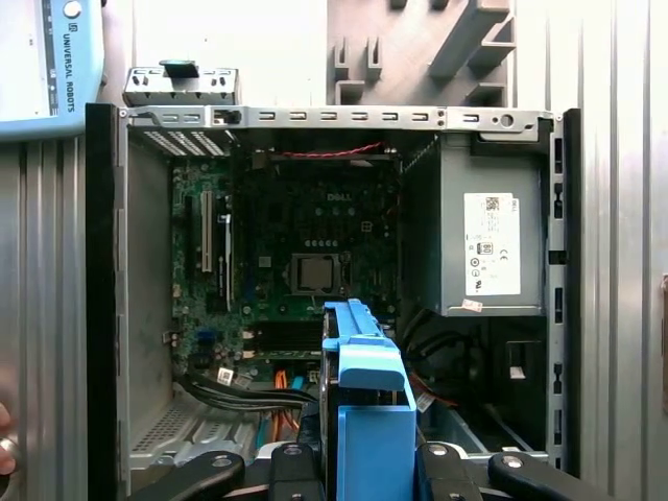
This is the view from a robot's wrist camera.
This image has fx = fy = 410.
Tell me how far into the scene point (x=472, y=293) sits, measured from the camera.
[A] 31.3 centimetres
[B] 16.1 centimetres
[A] 31.3 centimetres
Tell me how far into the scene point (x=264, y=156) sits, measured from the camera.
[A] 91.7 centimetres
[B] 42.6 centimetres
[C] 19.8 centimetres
[B] 42.6 centimetres
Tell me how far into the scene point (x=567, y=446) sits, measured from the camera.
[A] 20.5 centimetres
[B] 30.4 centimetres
[B] 30.4 centimetres
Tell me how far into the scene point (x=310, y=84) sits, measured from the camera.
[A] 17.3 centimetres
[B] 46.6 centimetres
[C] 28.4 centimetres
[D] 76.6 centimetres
[B] 46.6 centimetres
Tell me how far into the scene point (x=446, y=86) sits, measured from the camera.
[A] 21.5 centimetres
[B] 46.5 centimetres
[B] 46.5 centimetres
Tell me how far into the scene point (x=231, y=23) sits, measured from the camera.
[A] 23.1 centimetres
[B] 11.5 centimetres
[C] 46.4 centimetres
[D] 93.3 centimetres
[C] 46.4 centimetres
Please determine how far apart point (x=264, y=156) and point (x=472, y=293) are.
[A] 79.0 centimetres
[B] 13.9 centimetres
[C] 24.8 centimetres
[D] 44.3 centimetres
[C] 24.8 centimetres
